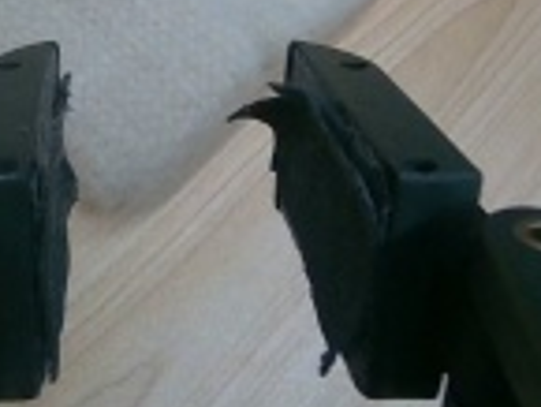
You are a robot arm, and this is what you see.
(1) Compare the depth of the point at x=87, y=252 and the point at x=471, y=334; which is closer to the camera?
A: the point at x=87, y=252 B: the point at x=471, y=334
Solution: B: the point at x=471, y=334
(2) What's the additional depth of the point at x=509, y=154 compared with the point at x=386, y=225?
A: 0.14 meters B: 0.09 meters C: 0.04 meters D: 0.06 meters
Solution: A: 0.14 meters
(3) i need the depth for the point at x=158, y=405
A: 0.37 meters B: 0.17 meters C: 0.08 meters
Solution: B: 0.17 meters
